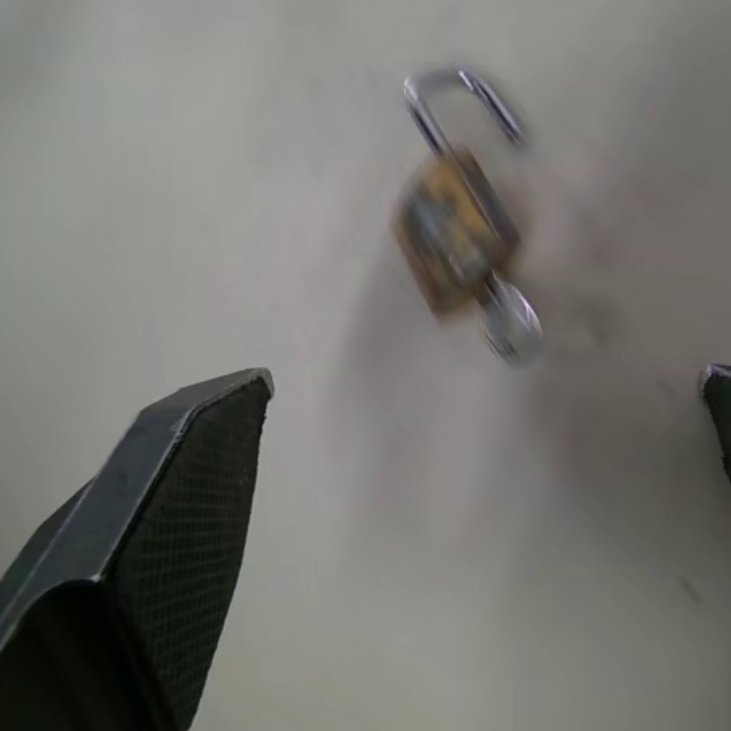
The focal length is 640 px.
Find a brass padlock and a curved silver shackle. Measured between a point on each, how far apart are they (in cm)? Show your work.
Brass padlock: pixel (458, 235), depth ≈ 11.3 cm
Curved silver shackle: pixel (419, 86), depth ≈ 13.1 cm
Offset across the image ≈ 3.5 cm
Depth offset = 13.1 - 11.3 = 1.8 cm
Total distance = √(offset across the image² + depth offset²) = √(3.5² + 1.8²) = 3.9 cm
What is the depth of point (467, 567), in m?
0.113
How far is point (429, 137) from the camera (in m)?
0.128
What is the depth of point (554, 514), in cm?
10.7
